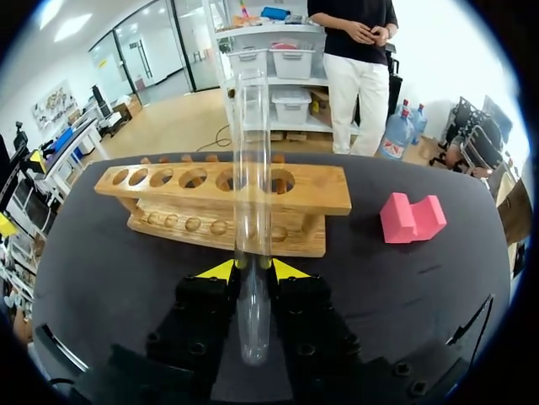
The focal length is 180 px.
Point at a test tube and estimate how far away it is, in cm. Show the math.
Location: (251, 122)
Opposite edges: (234, 218), (270, 217)
Apparent size = √((270 - 234)² + (218 - 217)²) = 36 px
Real size ≈ 2.0 cm
Depth = focal length × real size / apparent size = 180 × 2.0 / 36 = 10.0 cm
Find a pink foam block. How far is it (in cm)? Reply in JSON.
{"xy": [408, 223], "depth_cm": 12.7}
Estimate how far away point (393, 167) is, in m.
0.22
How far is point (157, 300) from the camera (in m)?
0.14
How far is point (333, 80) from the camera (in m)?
0.79
